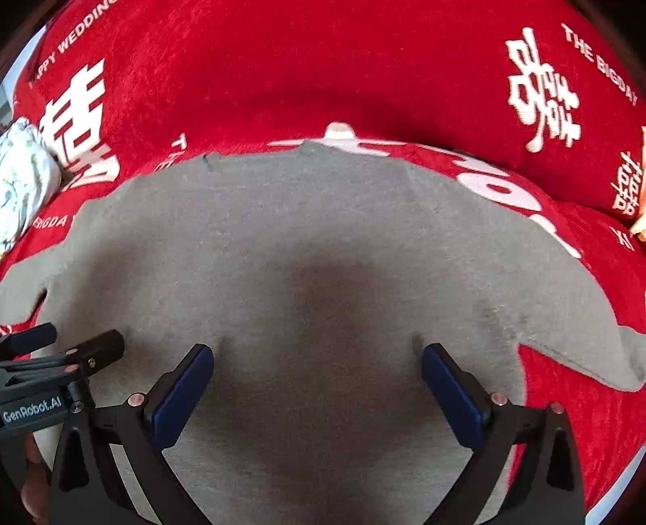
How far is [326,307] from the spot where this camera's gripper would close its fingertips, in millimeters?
21

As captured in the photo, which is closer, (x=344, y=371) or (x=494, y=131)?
(x=344, y=371)

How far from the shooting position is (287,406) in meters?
0.107

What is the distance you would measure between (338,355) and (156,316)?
11.9cm

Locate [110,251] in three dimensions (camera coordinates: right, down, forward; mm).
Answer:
(-198, -23, 177)

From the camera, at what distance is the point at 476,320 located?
124mm

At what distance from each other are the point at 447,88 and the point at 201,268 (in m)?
0.319

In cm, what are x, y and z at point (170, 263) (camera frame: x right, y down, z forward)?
(-10.9, -0.9, 16.2)

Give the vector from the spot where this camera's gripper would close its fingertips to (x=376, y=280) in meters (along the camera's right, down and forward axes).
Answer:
(0.035, -0.034, 0.017)

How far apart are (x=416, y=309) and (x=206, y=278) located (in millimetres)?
133

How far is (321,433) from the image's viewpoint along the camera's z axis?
10.0cm

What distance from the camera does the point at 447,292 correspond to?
138 millimetres

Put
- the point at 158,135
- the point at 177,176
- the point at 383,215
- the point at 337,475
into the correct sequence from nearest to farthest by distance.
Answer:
the point at 337,475
the point at 383,215
the point at 177,176
the point at 158,135

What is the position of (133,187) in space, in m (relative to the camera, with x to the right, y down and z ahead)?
(-0.234, -0.112, 0.238)

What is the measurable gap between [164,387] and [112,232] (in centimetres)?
22.0

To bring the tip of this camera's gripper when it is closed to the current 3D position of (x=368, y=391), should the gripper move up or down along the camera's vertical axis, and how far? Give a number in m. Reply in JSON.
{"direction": "down", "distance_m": 0.020}

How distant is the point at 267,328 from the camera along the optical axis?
132 mm

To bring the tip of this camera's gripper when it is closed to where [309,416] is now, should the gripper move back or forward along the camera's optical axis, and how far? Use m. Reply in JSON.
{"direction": "back", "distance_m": 0.024}

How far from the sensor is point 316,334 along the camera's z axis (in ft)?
0.422

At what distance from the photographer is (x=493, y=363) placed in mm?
105

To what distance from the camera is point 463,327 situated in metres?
0.123

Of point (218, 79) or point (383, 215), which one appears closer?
point (383, 215)

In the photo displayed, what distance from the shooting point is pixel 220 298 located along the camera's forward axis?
0.144 meters

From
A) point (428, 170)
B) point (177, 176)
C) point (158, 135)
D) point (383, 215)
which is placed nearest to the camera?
point (383, 215)

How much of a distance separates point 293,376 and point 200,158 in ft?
0.895

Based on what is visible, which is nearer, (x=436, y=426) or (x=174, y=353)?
(x=436, y=426)

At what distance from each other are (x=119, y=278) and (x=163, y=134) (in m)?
0.291
